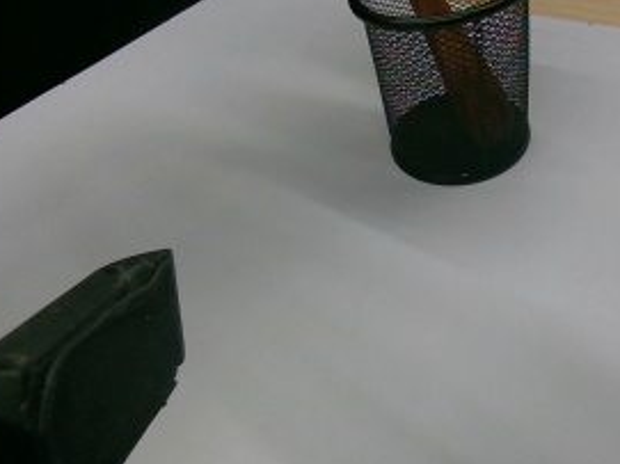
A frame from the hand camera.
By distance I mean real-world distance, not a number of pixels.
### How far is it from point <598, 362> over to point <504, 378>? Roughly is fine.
Approx. 0.04 m.

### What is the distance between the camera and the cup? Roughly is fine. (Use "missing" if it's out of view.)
Approx. 0.23 m.

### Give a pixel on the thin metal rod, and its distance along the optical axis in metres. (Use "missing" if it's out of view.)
missing

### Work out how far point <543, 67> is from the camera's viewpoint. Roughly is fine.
Approx. 0.32 m.

